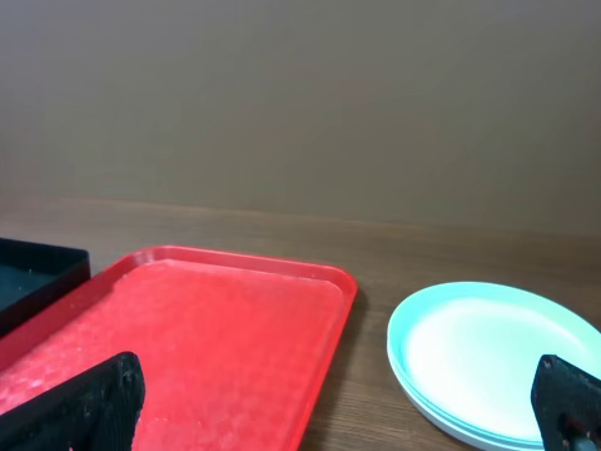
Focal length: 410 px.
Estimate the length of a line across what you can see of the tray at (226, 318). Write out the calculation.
Real span ≈ 29.5 cm
Edges: (1, 339), (331, 358)
Apparent span = √((331 − 1)² + (358 − 339)²) = 331 px
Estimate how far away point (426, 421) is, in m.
0.300
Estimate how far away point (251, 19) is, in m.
0.548
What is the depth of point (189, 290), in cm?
45.8
